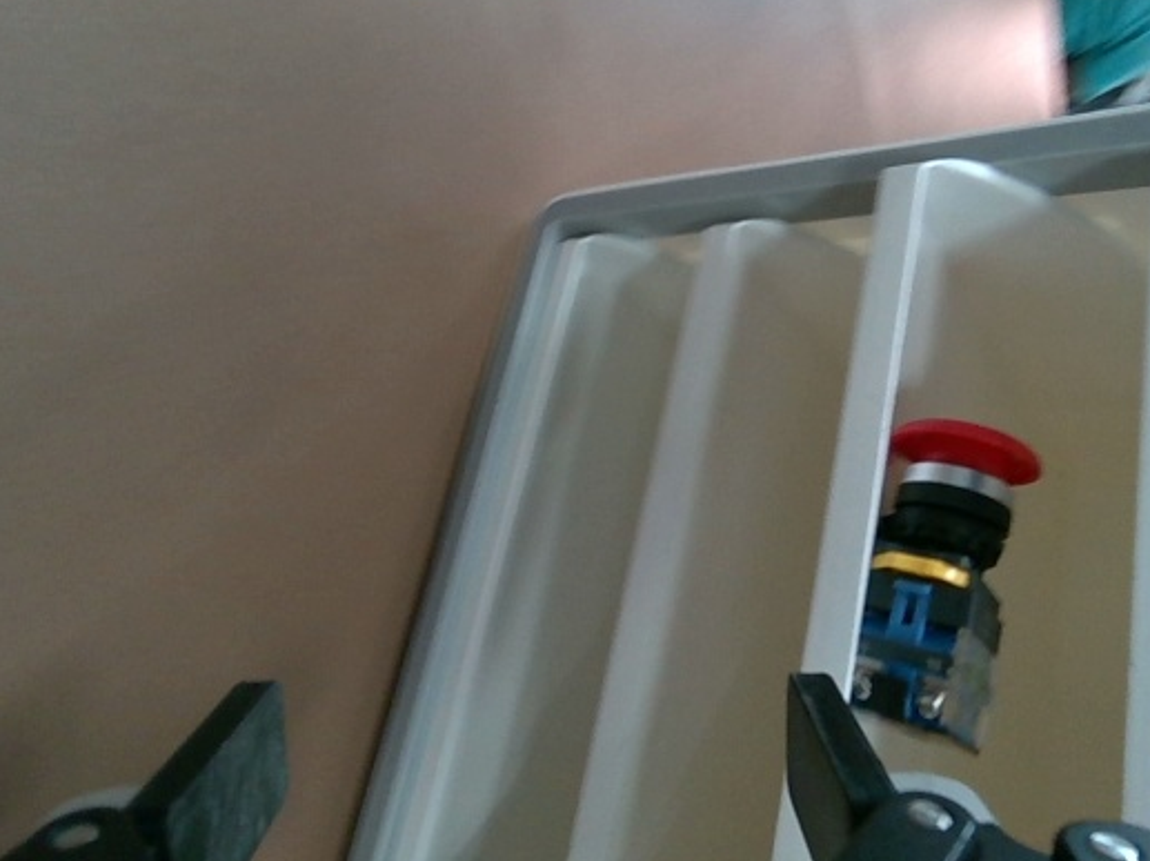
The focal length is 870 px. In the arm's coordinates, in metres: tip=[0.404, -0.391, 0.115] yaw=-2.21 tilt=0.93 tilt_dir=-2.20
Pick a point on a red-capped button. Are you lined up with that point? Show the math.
Red-capped button: pixel (955, 441)
Where the gripper would land if lowered vertically: (211, 585)
Error right in the image: about 0.108 m
Error up in the image: about 0.038 m
Image right, in the arm's axes = (cos(yaw), sin(yaw)) = (cos(-2.21), sin(-2.21)) = (-0.597, -0.803)
Image up, in the arm's axes = (-sin(yaw), cos(yaw)) = (0.803, -0.597)
Move = error right * image right + error up * image up = 0.108 * (-0.597, -0.803) + 0.038 * (0.803, -0.597) = (-0.034, -0.109) m
New position = tip + move = (0.404, -0.391) + (-0.034, -0.109) = (0.370, -0.500) m
Length of the move = sqrt((-0.034)^2 + (-0.109)^2) = 0.114 m
Lined up (within 0.02 m)? 0.114 >= 0.02, so no
